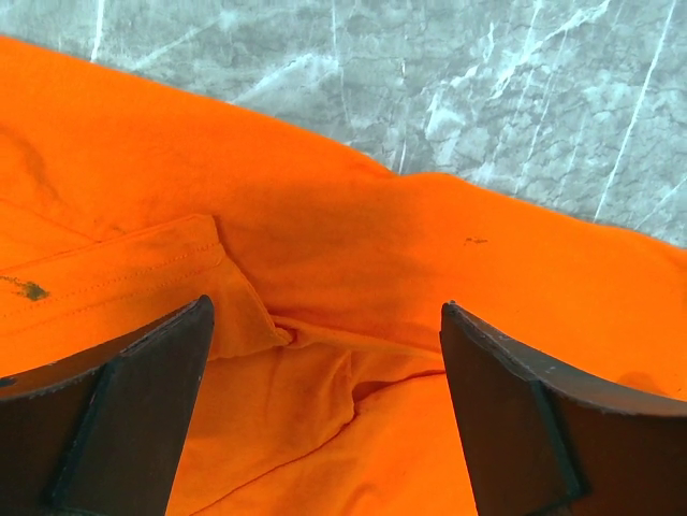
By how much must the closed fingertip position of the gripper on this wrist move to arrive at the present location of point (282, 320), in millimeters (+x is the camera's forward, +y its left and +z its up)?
(37, 20, -9)

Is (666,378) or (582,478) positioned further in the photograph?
(666,378)

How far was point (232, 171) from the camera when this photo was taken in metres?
0.17

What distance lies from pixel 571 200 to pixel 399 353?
0.491 ft

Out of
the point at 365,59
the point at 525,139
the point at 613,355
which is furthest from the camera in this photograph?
the point at 613,355

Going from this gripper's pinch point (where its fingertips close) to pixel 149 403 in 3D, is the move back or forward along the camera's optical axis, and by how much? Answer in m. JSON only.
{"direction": "back", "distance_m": 0.047}

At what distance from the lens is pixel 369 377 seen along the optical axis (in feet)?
0.69

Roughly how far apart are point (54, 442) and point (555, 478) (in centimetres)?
8.4

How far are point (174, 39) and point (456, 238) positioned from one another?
0.16 metres

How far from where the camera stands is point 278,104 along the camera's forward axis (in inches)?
7.04

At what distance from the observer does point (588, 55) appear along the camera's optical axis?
247 millimetres

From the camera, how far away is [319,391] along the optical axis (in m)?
0.20

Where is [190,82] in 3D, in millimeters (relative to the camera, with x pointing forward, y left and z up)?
(164, 59, 70)

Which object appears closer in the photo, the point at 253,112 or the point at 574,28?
the point at 253,112

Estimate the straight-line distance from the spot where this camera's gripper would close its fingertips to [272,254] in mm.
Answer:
45

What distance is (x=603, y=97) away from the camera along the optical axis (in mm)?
258

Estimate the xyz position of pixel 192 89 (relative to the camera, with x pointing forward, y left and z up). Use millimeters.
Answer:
(164, 59, 67)

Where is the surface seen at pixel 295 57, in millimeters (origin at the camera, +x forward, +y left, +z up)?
(179, 20, 87)

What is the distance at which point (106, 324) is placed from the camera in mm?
156

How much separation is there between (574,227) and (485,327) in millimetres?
179

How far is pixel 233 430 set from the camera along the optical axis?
18.8 centimetres

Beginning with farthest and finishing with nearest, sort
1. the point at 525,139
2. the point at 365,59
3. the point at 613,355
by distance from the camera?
the point at 613,355
the point at 525,139
the point at 365,59

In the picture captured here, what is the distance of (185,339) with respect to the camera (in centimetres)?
12.5

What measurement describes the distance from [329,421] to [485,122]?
175 millimetres

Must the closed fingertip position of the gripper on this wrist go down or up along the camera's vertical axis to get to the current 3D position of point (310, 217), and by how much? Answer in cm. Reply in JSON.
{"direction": "up", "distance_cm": 3.6}

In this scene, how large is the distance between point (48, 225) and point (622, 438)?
17.2 cm
